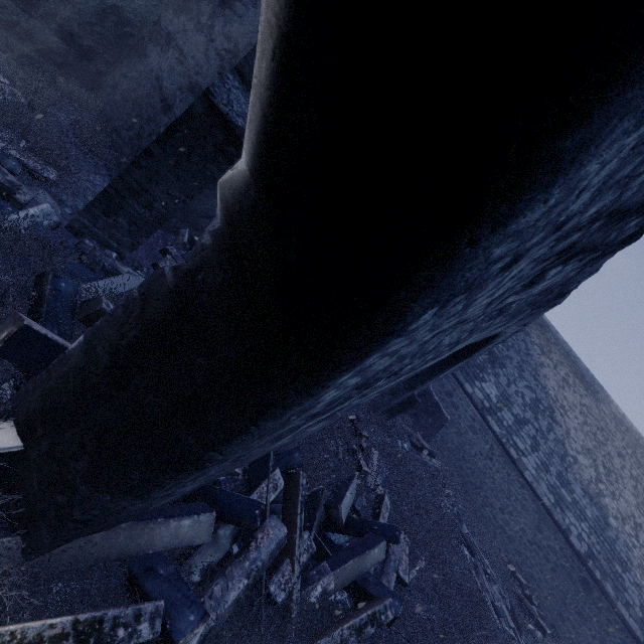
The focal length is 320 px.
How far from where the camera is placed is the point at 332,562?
11.2 ft

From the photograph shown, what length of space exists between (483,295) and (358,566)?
3.64 meters

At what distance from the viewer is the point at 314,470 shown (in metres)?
4.28

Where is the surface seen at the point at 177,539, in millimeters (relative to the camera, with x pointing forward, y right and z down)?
(2031, -911, 1374)

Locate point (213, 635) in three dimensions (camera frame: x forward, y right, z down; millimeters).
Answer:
(2143, -720, 2086)

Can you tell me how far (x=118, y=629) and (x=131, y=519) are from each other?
49 centimetres

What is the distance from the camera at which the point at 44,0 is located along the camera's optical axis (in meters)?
4.17

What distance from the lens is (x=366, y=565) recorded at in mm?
3684

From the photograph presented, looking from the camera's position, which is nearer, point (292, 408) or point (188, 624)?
point (292, 408)

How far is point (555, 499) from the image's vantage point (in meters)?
13.1

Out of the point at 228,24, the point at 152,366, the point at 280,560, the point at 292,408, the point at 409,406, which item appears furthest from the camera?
the point at 409,406

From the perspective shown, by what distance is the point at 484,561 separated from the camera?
33.7ft

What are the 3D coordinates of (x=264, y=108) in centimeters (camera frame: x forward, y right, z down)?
(100, -18, -66)

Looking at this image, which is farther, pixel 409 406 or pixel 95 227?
pixel 409 406

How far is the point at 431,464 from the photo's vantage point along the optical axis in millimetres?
11102

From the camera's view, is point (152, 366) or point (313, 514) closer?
point (152, 366)

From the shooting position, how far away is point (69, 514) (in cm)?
150

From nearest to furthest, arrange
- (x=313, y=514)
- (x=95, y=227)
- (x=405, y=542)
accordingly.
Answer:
(x=95, y=227), (x=313, y=514), (x=405, y=542)

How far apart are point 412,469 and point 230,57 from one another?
376 inches

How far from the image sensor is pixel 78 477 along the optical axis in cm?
149

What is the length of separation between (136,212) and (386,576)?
5.37 m

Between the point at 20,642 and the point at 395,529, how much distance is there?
13.4ft

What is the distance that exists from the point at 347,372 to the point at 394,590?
16.1ft
